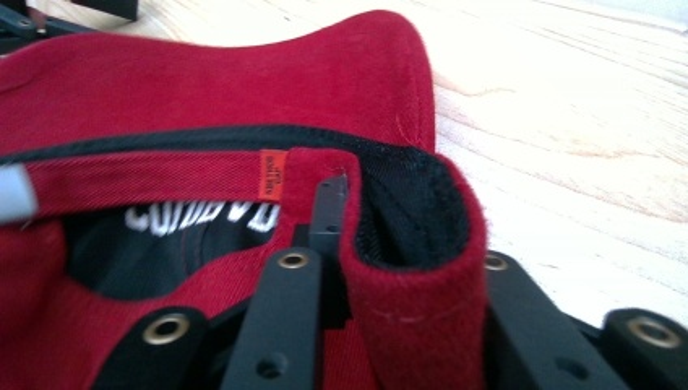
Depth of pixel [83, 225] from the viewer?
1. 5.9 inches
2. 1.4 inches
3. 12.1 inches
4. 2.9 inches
1. 5.9 inches
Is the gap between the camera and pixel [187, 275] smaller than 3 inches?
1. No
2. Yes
1. No
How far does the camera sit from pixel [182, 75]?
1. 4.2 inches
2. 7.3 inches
2. 7.3 inches
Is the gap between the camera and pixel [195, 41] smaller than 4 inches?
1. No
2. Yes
1. No
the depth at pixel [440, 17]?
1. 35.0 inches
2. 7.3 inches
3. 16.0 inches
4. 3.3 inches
2. 7.3 inches
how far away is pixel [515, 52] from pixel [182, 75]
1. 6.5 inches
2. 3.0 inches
1. 6.5 inches
